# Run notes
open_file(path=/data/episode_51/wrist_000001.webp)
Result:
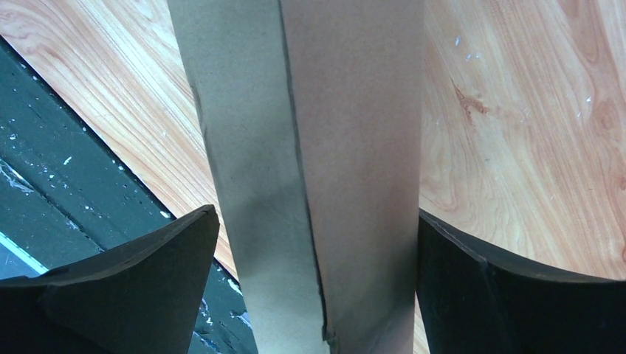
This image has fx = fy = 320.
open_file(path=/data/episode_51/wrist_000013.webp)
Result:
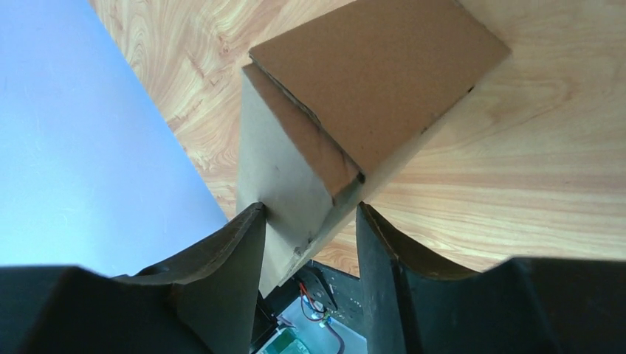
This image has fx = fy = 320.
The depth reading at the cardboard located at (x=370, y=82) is 10 cm.
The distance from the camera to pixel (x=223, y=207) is 67 cm.
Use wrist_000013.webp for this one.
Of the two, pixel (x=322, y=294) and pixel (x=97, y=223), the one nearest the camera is pixel (x=322, y=294).
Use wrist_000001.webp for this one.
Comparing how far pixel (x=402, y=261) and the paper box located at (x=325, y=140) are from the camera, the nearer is the paper box located at (x=325, y=140).
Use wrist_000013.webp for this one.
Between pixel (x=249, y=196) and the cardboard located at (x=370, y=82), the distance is 8 cm.
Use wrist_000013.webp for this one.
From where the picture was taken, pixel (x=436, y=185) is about 19 cm away.
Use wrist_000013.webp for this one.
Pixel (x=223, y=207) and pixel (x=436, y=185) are 54 cm apart.
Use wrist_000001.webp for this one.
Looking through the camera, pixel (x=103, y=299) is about 7 cm away.
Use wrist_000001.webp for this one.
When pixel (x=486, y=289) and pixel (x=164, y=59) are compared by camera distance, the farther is pixel (x=164, y=59).
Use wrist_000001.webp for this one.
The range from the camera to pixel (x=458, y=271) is 9 cm.
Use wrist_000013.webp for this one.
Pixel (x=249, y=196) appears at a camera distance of 15 cm.
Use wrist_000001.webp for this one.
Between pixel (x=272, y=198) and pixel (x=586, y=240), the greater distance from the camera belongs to pixel (x=586, y=240).
